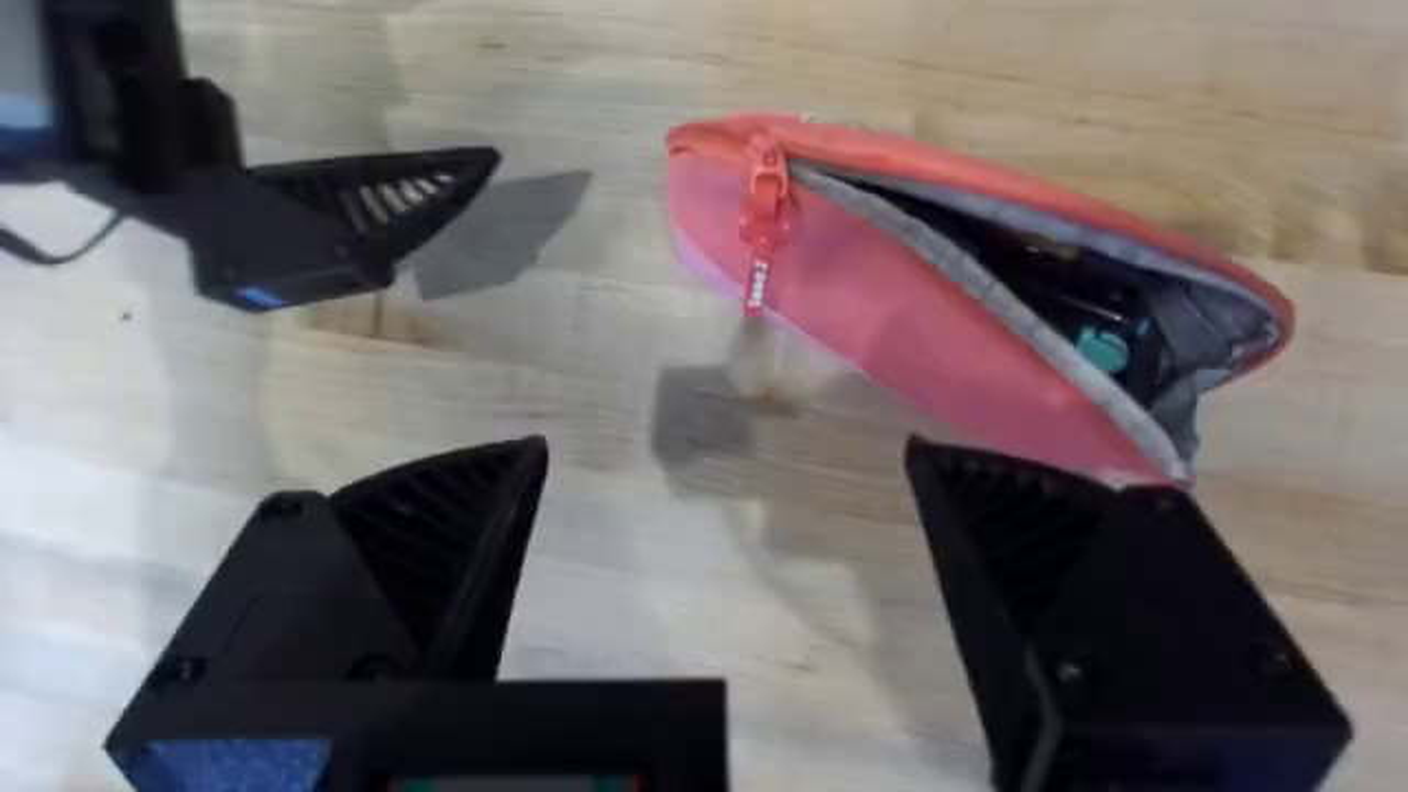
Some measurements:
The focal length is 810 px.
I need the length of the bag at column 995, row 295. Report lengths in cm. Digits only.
21.9
